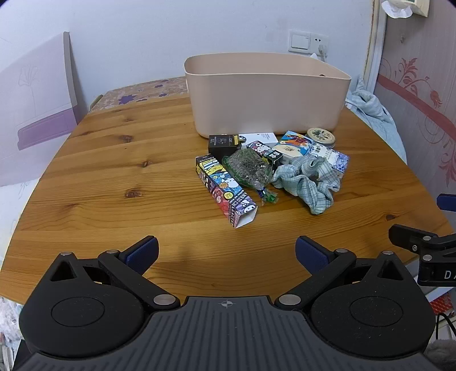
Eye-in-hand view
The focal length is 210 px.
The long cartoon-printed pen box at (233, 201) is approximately 3.4 cm in width.
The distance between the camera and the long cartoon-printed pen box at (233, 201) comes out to 23.1 cm.
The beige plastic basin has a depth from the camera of 29.1 cm.
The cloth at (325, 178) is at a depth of 23.6 cm.
